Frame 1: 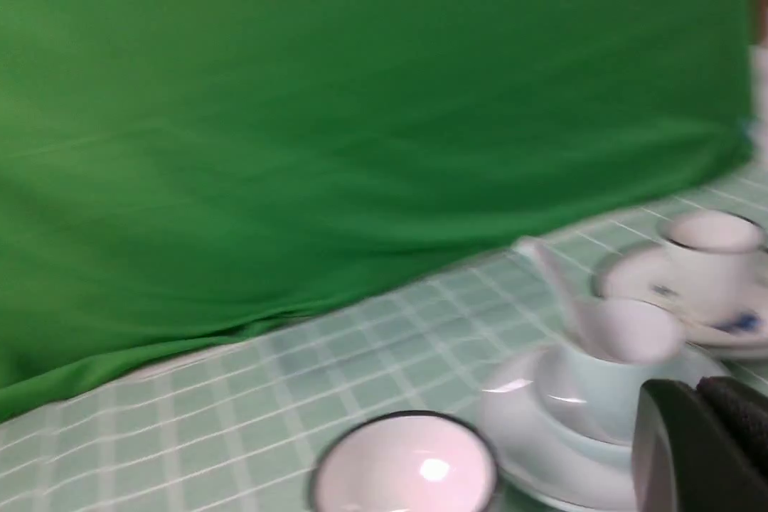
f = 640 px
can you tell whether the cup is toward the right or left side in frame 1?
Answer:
right
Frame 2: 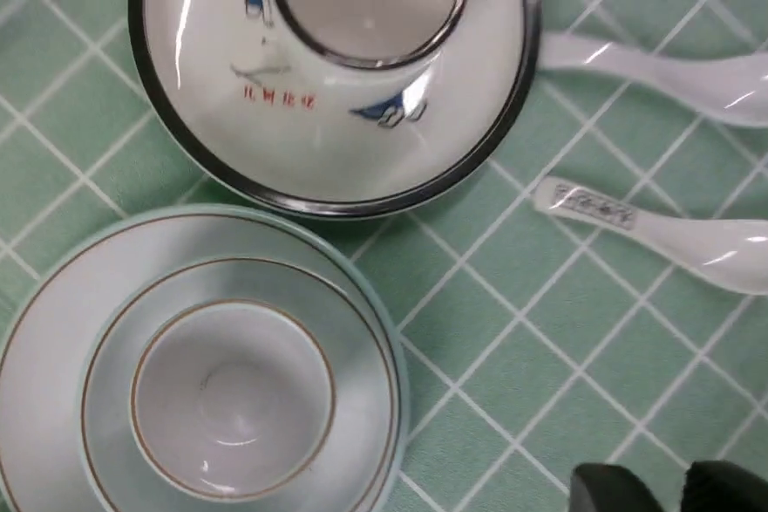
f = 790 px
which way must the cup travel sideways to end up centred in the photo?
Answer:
right
